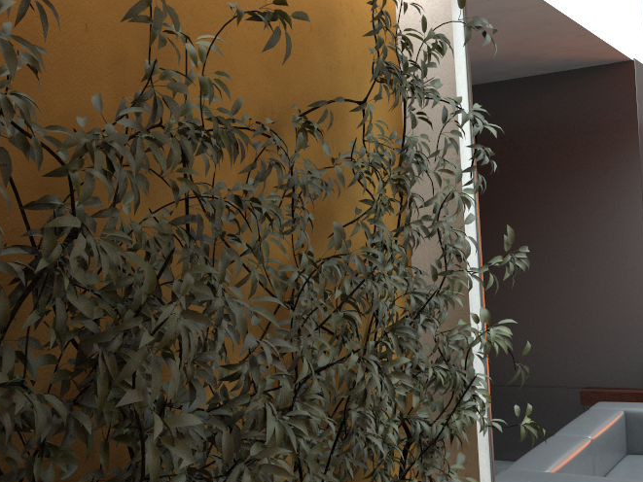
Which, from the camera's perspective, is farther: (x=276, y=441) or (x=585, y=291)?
(x=585, y=291)

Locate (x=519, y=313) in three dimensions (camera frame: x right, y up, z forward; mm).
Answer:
(1548, -565, 6634)

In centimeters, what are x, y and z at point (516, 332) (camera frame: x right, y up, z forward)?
(152, -72, 665)

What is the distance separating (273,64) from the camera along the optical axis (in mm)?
2835

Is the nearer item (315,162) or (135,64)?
(135,64)

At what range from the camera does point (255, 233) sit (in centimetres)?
226

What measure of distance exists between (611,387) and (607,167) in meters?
1.63

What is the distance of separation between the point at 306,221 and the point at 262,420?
915 millimetres

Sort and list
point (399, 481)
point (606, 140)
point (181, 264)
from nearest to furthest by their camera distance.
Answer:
point (181, 264) < point (399, 481) < point (606, 140)

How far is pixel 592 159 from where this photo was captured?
629 cm

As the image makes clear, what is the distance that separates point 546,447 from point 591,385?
2.11m

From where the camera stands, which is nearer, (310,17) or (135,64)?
(135,64)

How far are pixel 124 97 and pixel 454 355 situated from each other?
6.16 feet

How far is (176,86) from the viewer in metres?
1.88

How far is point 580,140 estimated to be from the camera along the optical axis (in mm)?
6342

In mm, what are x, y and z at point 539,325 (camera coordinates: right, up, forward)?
(1681, -649, 6550)

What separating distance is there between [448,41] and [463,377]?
124cm

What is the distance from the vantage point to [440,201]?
3.49 metres

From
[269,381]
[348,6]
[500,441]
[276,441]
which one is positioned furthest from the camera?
[500,441]

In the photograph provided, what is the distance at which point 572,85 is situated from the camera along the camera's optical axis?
637 cm

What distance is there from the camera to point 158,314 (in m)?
1.91

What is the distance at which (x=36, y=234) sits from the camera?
1.74 m

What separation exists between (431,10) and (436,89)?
0.48 meters
